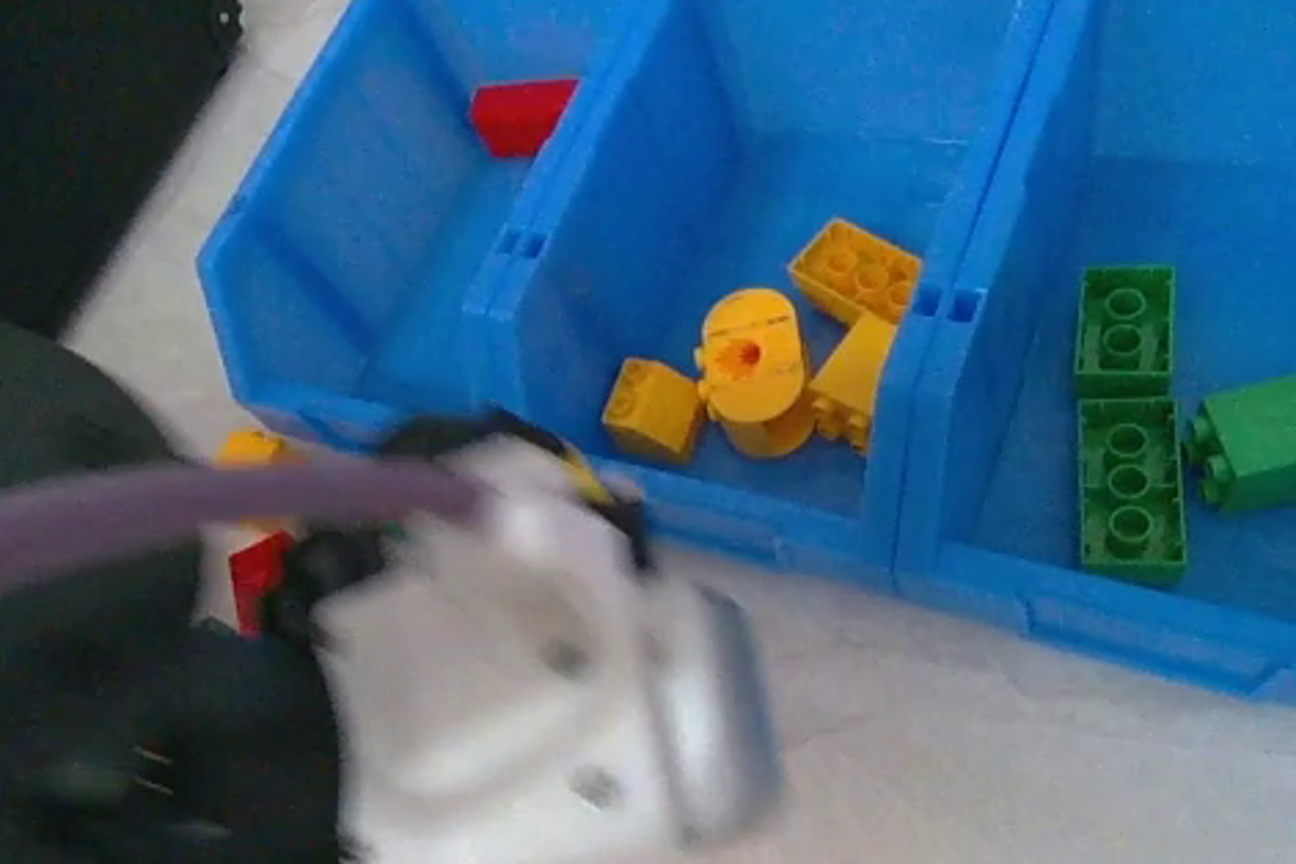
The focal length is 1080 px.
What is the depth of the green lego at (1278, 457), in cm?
36.6
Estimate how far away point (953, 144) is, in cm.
47.5
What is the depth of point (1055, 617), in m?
0.341
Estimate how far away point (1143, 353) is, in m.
0.393
